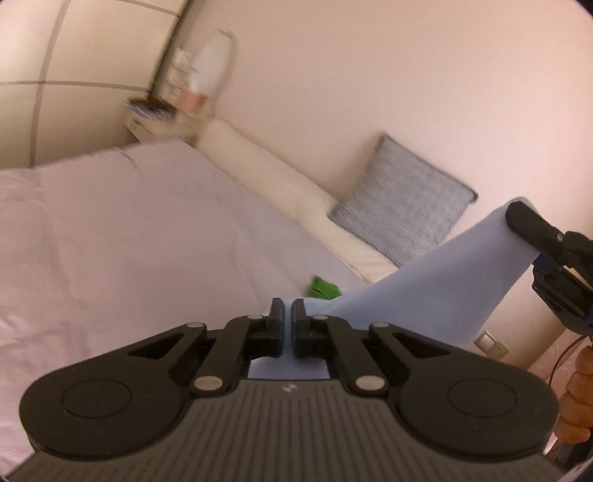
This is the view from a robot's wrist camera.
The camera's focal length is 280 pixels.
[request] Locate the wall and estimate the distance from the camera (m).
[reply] (x=407, y=74), 0.852 meters
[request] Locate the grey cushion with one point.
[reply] (x=403, y=215)
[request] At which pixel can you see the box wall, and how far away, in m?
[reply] No box wall in view, so I can't say.
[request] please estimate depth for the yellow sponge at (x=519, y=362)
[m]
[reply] I can't answer that: there isn't a yellow sponge in the photo.
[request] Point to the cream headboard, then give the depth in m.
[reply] (x=296, y=193), 1.033 meters
